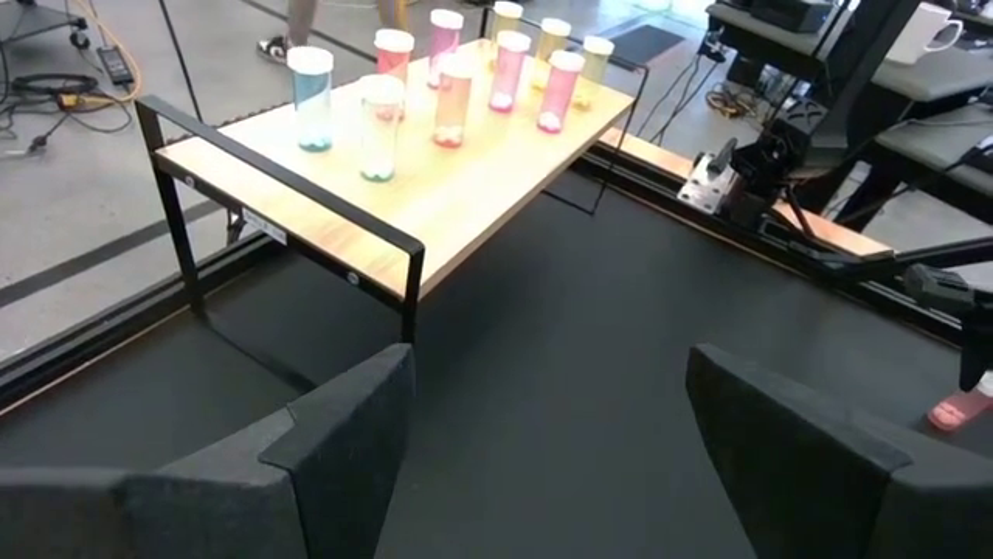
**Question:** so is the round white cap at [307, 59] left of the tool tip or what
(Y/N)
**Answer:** Y.

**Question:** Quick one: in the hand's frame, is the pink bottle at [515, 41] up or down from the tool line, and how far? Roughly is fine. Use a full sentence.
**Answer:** In the tool frame, the vertical correction needed to align with the pink bottle at [515, 41] is 0.10 m up.

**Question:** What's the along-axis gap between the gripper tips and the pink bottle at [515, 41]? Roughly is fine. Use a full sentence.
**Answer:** The remaining forward travel before the fingers are even with the pink bottle at [515, 41] is 0.36 m.

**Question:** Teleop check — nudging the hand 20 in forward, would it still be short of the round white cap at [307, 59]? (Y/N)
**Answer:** N.

